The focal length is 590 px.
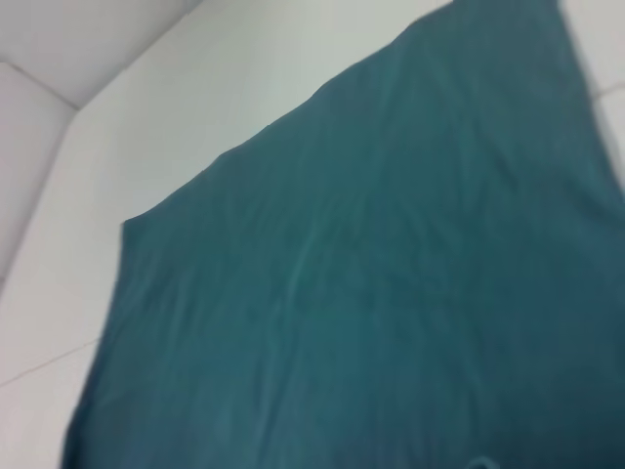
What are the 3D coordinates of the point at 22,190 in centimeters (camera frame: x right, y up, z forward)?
(-52.5, 8.3, 106.1)

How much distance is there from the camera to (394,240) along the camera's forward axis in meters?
0.41

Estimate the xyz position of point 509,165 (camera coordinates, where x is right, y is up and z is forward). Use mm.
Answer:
(119, 44, 371)

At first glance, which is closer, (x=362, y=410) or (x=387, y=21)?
(x=362, y=410)

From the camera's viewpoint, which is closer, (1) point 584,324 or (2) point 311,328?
(1) point 584,324

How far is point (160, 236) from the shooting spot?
658mm

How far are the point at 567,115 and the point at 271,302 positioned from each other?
0.818 ft

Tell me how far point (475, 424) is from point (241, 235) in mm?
305

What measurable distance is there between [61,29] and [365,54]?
0.69 meters

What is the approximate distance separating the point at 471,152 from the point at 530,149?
1.72 inches

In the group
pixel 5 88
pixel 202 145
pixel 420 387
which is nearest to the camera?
pixel 420 387

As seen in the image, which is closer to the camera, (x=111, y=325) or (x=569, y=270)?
(x=569, y=270)

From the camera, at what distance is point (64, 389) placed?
63.1cm

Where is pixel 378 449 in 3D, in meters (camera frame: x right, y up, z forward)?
(0.033, -0.120, 0.334)

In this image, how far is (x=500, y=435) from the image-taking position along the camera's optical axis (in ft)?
0.95

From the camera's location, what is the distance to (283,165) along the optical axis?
1.839 ft

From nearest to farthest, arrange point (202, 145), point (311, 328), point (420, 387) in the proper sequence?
1. point (420, 387)
2. point (311, 328)
3. point (202, 145)

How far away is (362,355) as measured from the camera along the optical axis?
1.231 ft

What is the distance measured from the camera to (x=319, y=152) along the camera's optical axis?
20.81 inches

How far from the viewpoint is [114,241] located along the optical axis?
2.443ft

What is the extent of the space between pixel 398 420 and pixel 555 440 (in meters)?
0.09

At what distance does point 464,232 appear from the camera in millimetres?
369

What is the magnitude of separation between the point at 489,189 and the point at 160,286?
36.2cm
